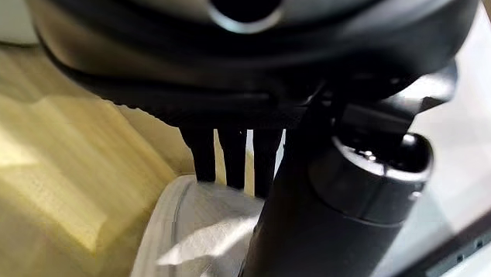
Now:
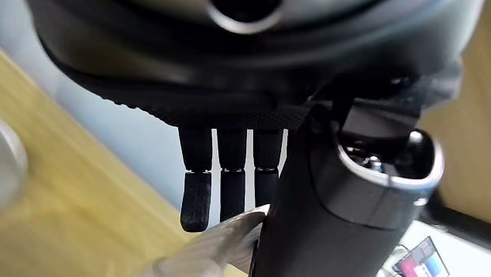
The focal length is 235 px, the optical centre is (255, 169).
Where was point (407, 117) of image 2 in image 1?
on the gripper
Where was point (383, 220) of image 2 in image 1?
on the gripper
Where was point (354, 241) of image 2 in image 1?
on the gripper
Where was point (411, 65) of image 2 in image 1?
on the gripper
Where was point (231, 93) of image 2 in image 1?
on the gripper
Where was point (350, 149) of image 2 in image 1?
moved
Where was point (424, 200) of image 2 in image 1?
on the gripper
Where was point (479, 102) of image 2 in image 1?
out of view
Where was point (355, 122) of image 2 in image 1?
moved
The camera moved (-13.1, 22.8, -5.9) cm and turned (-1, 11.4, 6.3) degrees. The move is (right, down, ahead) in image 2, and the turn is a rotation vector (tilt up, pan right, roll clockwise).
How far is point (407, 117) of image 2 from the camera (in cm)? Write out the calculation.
Same point in image 1: it moves with the camera, so can't triangulate
Depth by eye ≈ 5.3 cm
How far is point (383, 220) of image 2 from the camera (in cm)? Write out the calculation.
Same point in image 1: it moves with the camera, so can't triangulate
Depth by eye ≈ 5.6 cm
